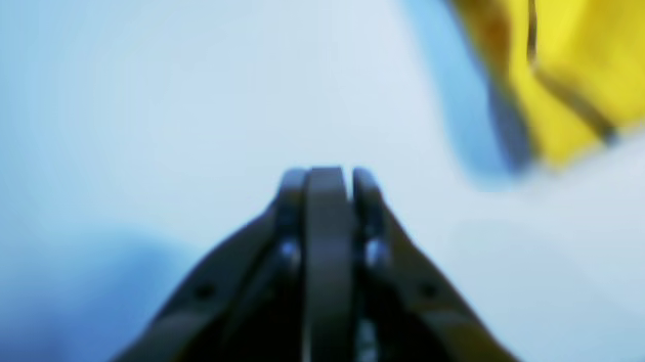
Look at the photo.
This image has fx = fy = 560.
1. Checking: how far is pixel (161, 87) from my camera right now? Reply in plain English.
In camera coordinates, pixel (161, 87) has a depth of 20.0 cm.
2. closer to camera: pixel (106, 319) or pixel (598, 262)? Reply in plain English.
In this photo, of pixel (106, 319) and pixel (598, 262), the one closer to the camera is pixel (598, 262).
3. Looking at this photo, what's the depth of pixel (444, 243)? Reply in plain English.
The distance from the camera to pixel (444, 243) comes out to 18.1 cm.
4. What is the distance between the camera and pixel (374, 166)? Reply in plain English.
Relative to the camera, pixel (374, 166) sits at a depth of 18.5 cm.
